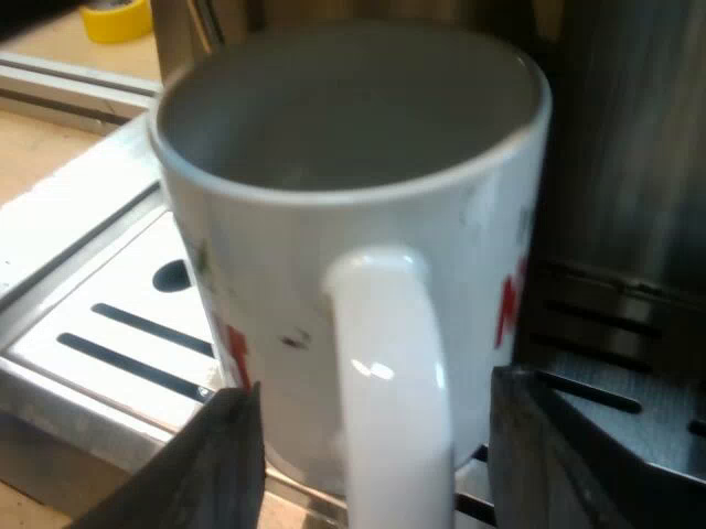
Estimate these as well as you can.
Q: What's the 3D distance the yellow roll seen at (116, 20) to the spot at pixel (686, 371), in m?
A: 0.520 m.
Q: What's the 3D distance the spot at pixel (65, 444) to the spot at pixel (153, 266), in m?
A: 0.076 m.
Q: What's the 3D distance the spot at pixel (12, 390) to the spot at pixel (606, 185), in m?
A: 0.198 m.
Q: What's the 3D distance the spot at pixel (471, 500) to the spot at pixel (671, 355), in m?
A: 0.080 m.
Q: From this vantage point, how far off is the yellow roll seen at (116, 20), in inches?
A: 21.9 in.
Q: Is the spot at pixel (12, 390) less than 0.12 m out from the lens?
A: No.
